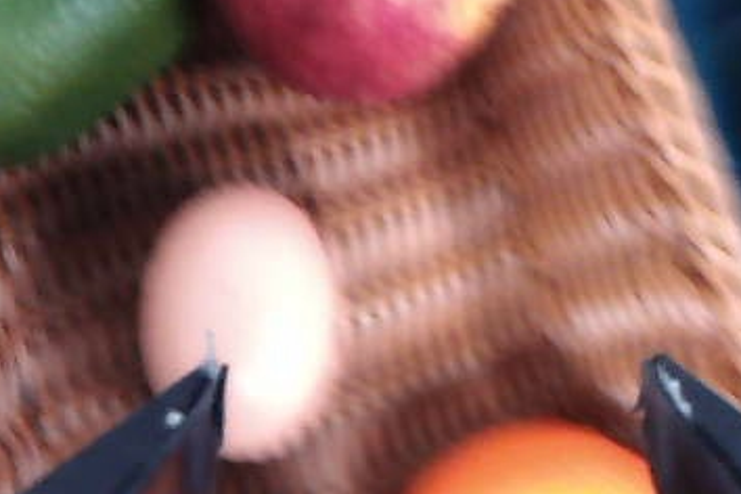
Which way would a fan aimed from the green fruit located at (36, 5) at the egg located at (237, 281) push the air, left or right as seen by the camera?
right
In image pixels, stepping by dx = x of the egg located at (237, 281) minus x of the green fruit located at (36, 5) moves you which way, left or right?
right
